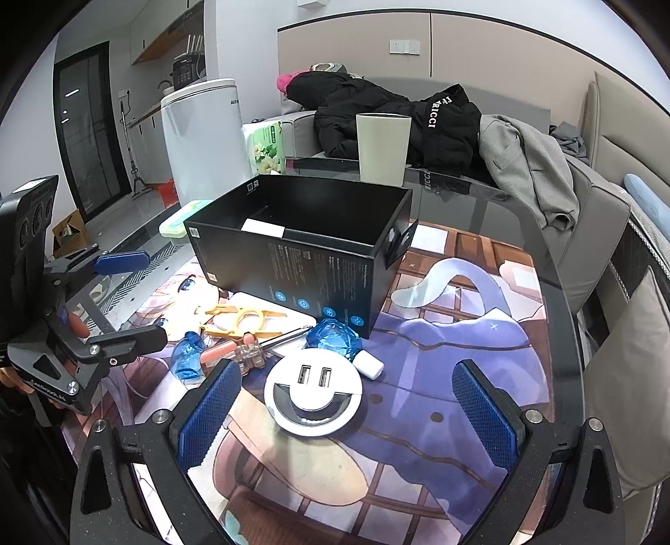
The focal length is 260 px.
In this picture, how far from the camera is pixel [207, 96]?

~25.0 centimetres.

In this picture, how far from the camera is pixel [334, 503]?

~10.4 centimetres.

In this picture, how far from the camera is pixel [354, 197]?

~24.2 centimetres.

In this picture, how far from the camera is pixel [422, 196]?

~39.0 centimetres.

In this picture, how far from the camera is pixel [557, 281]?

~23.6 centimetres.

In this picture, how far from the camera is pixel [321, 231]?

~28.6 centimetres.

